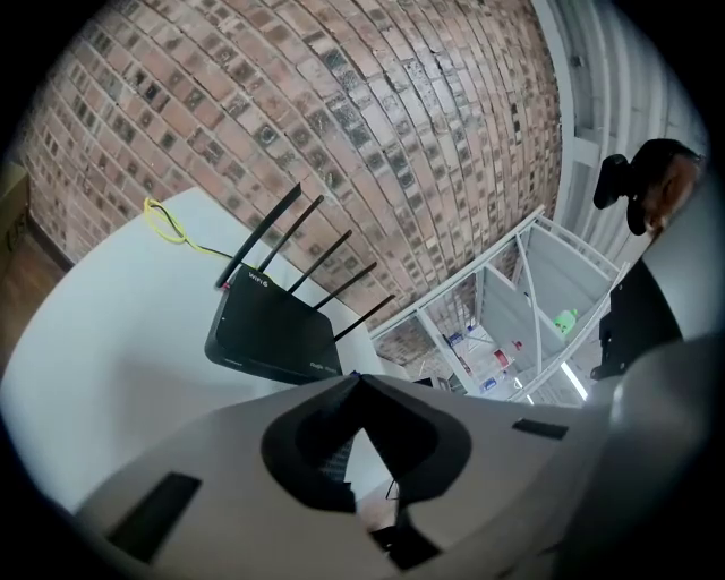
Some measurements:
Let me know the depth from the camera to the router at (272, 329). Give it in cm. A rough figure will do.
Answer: 26 centimetres
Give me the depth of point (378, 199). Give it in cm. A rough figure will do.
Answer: 51 centimetres
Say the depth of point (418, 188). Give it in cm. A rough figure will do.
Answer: 52 centimetres
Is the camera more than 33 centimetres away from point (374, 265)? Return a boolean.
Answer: true
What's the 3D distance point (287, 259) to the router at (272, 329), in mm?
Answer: 346 millimetres
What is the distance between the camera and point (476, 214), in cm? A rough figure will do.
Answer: 67 centimetres
